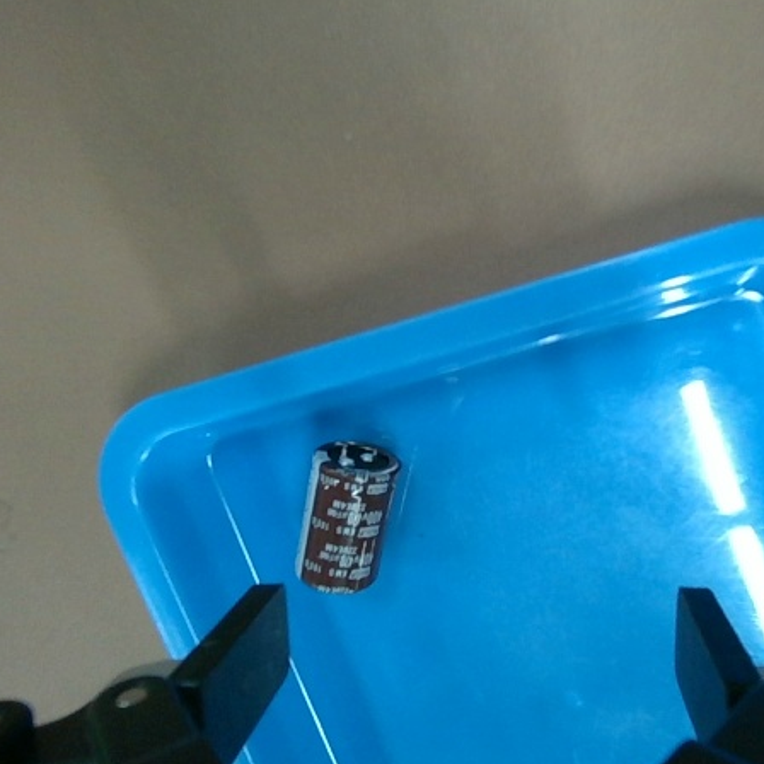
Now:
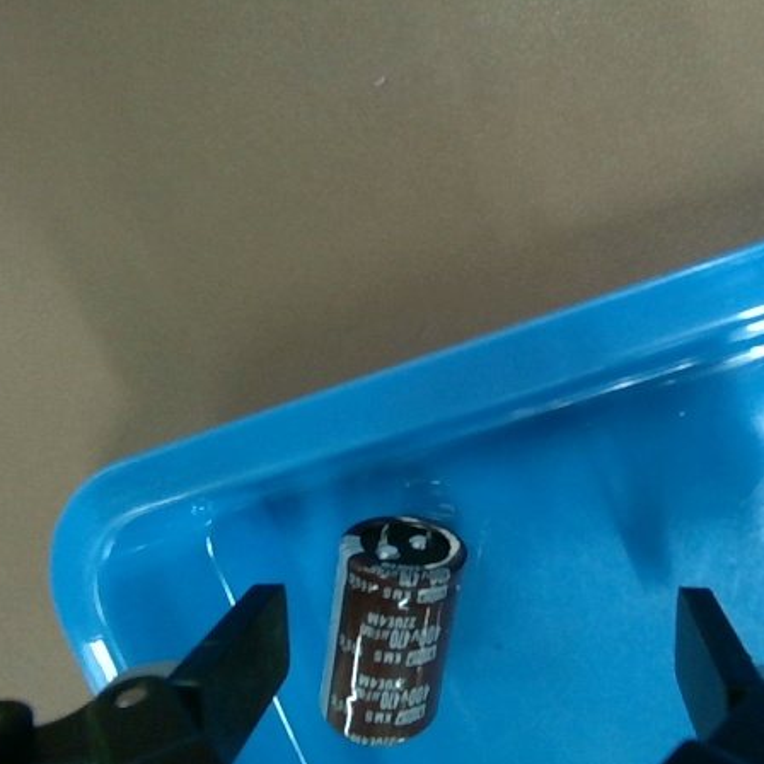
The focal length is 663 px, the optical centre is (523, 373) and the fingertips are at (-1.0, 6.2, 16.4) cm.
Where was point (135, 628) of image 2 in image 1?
[160, 518]
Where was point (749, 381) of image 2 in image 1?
[589, 352]
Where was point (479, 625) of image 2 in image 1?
[409, 518]
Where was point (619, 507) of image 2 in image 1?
[507, 437]
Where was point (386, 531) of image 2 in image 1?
[345, 448]
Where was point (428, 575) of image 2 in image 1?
[375, 475]
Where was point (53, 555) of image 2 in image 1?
[102, 463]
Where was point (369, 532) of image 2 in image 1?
[333, 449]
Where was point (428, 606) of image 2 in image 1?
[374, 497]
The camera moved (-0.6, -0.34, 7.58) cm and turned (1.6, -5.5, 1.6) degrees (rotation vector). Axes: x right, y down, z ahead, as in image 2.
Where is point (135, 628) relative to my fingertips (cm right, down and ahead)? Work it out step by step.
In image 1: (160, 518)
Lens distortion: small
Without the rotation = (160, 518) rotated by (-1.6, 5.5, -1.6) degrees = (241, 539)
Parallax in x = 241 − 135 = 106 px
Pixels from centre = 241 − 523 = -282 px
Depth = (focal length × move right − pixels from centre × move ahead) / parallax = (663 × (-0.6) − (-282) × 7.58) / 106 = (-397.8 − (-2137.56)) / 106 = 1739.76 / 106 = 16.4 cm
Right of the camera = (x − centre x) × depth / focal length = (135 − 523) × 16.4 / 663 = -9.6 cm
Down from the camera = (y − centre y) × depth / focal length = (628 − 373) × 16.4 / 663 = 6.3 cm
From the fingertips = (right, down, depth) − fingertips = (-9.6, 6.3, 16.4) − (-1.0, 6.2, 16.4) = (-8.6, 0.1, 0.0) cm
Between the fingers? no
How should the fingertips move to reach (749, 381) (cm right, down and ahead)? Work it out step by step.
In image 1: (589, 352)
Lens distortion: small
Without the rotation = (589, 352) rotated by (-1.6, 5.5, -1.6) degrees = (654, 368)
Parallax in x = 654 − 749 = -95 px
Pixels from centre = 654 − 523 = 131 px
Depth = (focal length × move right − pixels from centre × move ahead) / parallax = (663 × (-0.6) − 131 × 7.58) / (-95) = (-397.8 − 992.98) / (-95) = -1390.78 / (-95) = 14.6 cm
Right of the camera = (x − centre x) × depth / focal length = (749 − 523) × 14.6 / 663 = 5.0 cm
Down from the camera = (y − centre y) × depth / focal length = (381 − 373) × 14.6 / 663 = 0.2 cm
From the fingertips = (right, down, depth) − fingertips = (5.0, 0.2, 14.6) − (-1.0, 6.2, 16.4) = (6.0, -6.0, -1.8) cm
Between the fingers? no
